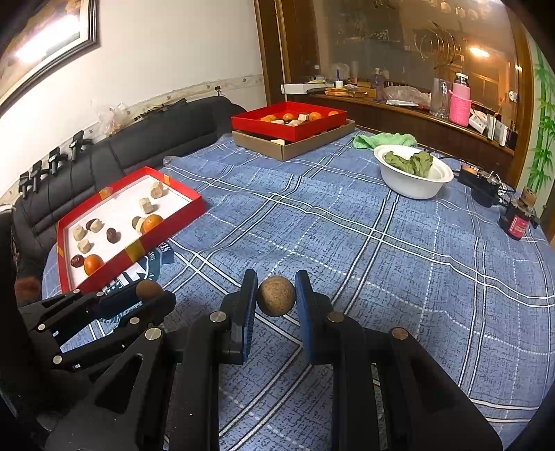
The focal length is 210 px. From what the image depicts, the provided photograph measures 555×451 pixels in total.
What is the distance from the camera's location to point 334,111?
20.86 inches

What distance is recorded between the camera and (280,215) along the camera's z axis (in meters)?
0.291

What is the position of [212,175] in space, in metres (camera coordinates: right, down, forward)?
(-0.127, -0.103, 0.413)

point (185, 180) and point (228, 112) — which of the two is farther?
point (228, 112)

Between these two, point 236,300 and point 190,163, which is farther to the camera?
point 190,163

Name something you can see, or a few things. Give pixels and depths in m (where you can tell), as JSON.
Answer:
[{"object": "black sofa", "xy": [138, 146], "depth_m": 0.993}, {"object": "lighter tan round fruit", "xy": [276, 296], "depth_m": 0.106}, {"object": "brown cardboard box", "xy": [305, 146], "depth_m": 0.454}, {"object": "green cloth", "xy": [385, 140]}]

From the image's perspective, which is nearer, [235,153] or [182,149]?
[235,153]

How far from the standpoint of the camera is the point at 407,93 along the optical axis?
676 millimetres

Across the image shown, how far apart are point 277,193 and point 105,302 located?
27.5cm

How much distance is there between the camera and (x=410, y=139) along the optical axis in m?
0.451

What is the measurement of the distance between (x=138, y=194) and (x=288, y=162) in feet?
1.071

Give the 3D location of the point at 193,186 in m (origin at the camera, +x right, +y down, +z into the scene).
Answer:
(-0.157, -0.078, 0.390)

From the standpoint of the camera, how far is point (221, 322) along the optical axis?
0.074m

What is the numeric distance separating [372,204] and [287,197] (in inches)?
5.06

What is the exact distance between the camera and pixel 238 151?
51.0 cm

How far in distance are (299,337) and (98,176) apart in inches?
51.68

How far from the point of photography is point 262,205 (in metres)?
0.314

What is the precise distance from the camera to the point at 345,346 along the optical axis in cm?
6.0
